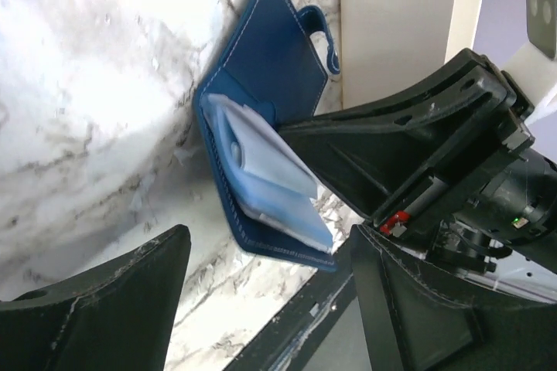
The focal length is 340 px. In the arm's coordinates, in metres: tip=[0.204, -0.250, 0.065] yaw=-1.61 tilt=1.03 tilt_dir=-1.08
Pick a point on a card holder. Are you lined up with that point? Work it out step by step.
Card holder: pixel (277, 69)
Going straight down, the gripper lands at: (270, 231)
Error right in the picture: about 0.069 m
Error up in the picture: about 0.062 m
Picture right, in the arm's axes = (cos(yaw), sin(yaw)) = (cos(-1.61), sin(-1.61)) = (-0.039, -0.999)
Picture up, in the arm's axes = (-sin(yaw), cos(yaw)) = (0.999, -0.039)
Move = error right * picture right + error up * picture up = 0.069 * (-0.039, -0.999) + 0.062 * (0.999, -0.039) = (0.059, -0.071) m
New position = tip + move = (0.204, -0.250) + (0.059, -0.071) = (0.263, -0.321) m
Length of the move = sqrt(0.059^2 + (-0.071)^2) = 0.092 m
Lined up (within 0.02 m)? 0.092 >= 0.02, so no
